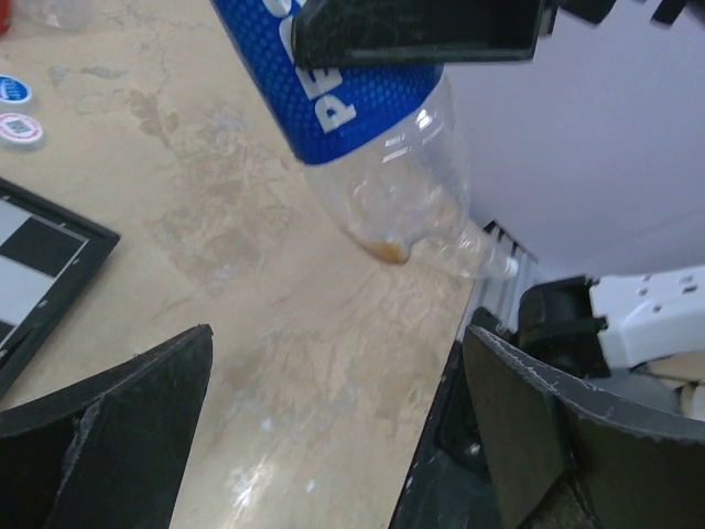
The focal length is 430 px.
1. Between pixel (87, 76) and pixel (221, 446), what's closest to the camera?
pixel (221, 446)
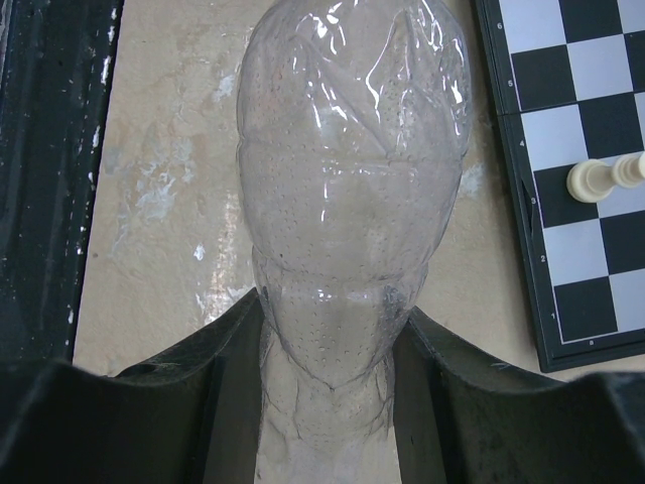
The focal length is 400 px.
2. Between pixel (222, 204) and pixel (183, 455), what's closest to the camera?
pixel (183, 455)
